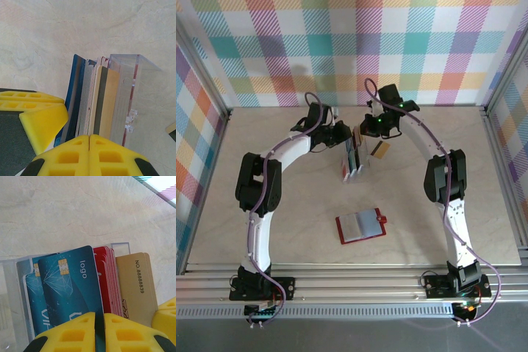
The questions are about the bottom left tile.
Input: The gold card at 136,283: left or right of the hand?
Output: right
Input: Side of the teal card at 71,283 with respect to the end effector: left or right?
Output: left
